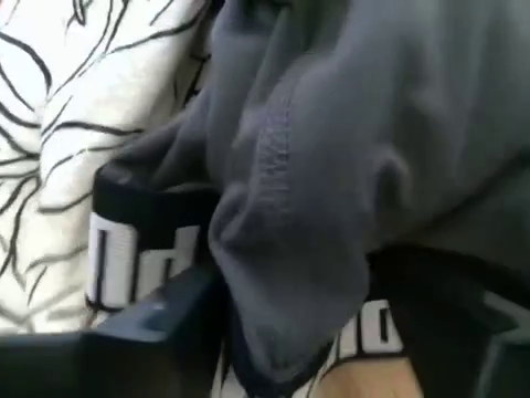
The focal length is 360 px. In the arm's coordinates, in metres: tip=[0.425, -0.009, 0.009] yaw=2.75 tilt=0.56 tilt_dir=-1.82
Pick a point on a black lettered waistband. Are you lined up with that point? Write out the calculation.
Black lettered waistband: pixel (125, 260)
Where the gripper would land: (315, 260)
Gap right in the image ≈ -0.048 m
Gap up in the image ≈ -0.001 m
Image right, in the arm's axes = (cos(yaw), sin(yaw)) = (cos(2.75), sin(2.75)) = (-0.924, 0.382)
Image up, in the arm's axes = (-sin(yaw), cos(yaw)) = (-0.382, -0.924)
Move = gap right * image right + gap up * image up = -0.048 * (-0.924, 0.382) + (-0.001) * (-0.382, -0.924) = (0.045, -0.017) m
New position = tip + move = (0.425, -0.009) + (0.045, -0.017) = (0.470, -0.026) m
Length of the move = sqrt(0.045^2 + (-0.017)^2) = 0.048 m
Lined up (within 0.02 m)? 0.048 >= 0.02, so no
